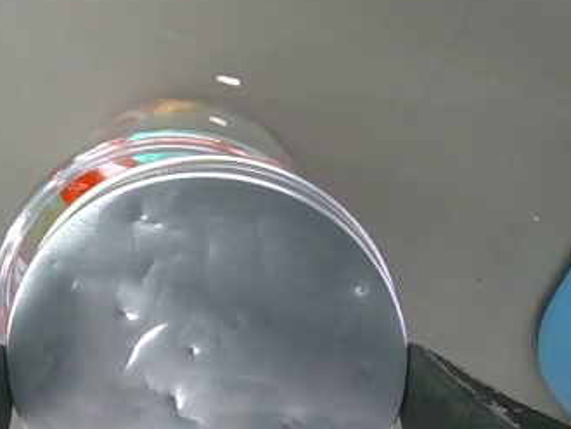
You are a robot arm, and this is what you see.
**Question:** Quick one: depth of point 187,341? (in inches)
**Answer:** 5.5 inches

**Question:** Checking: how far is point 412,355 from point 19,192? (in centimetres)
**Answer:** 15.5 centimetres

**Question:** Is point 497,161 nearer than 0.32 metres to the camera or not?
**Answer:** yes

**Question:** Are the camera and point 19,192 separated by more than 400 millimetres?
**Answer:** no

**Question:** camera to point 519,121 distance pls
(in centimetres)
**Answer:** 24.8 centimetres

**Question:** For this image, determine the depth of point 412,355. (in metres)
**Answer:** 0.145 metres

